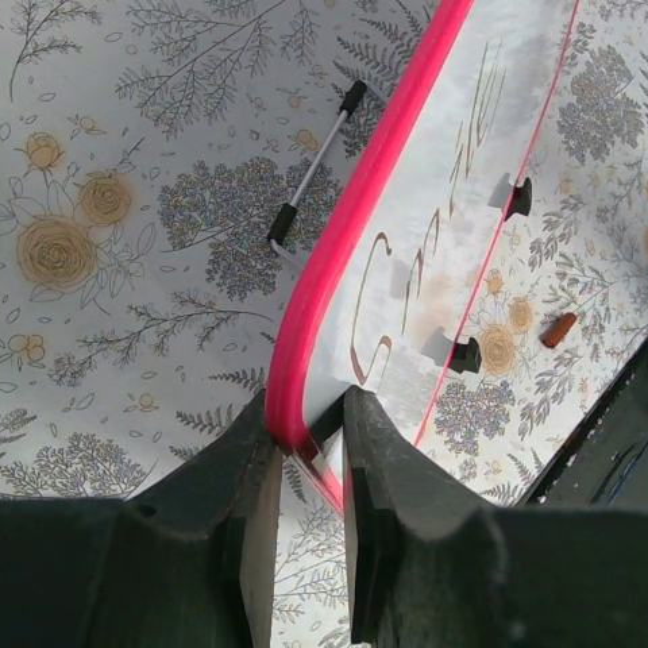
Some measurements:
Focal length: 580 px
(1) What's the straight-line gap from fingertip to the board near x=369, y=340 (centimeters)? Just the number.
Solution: 2
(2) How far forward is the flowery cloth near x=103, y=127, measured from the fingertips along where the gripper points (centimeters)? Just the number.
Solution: 22
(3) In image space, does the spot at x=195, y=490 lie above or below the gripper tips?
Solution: below
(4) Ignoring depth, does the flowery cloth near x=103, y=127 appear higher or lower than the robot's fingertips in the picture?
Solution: higher
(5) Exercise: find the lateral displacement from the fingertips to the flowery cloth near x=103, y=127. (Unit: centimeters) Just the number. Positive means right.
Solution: -13
